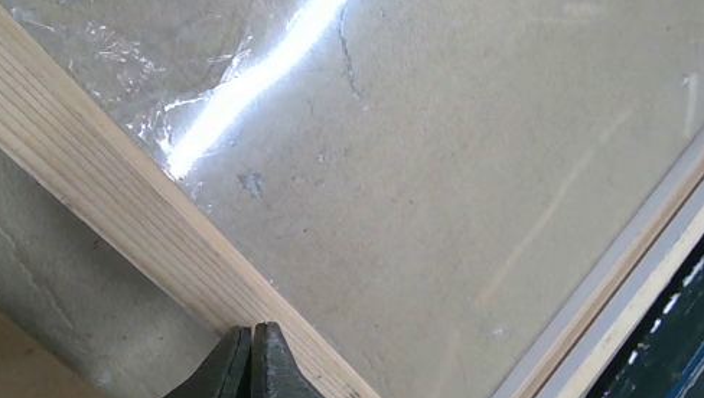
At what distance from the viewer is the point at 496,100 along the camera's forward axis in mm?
214

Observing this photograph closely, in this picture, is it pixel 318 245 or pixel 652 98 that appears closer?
pixel 318 245

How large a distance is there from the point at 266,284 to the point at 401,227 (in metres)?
0.06

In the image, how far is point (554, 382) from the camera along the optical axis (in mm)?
264

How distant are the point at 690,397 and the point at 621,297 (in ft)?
0.47

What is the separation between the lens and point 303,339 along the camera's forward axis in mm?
167

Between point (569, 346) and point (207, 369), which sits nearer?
point (207, 369)

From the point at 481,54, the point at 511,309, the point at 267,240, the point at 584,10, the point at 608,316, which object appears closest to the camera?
the point at 267,240

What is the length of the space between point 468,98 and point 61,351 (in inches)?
5.59

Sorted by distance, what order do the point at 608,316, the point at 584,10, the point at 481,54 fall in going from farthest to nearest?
the point at 608,316 > the point at 584,10 > the point at 481,54

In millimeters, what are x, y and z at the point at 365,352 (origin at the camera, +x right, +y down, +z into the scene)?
(4, 52, 208)

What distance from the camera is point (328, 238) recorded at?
0.607ft

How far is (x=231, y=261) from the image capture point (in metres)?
0.15

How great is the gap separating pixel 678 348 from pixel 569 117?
0.18 m

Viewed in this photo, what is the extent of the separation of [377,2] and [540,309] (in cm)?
15.3

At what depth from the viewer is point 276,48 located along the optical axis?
0.16 m

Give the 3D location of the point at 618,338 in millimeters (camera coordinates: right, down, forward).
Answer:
(113, 60, 275)

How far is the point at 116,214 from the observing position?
0.13 meters

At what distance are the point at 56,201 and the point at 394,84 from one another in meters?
0.10

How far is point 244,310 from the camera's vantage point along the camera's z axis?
154 mm

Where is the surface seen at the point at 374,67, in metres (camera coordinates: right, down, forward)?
(0.006, -0.037, 0.179)

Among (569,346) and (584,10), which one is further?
(569,346)

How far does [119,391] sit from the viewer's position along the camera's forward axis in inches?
6.11
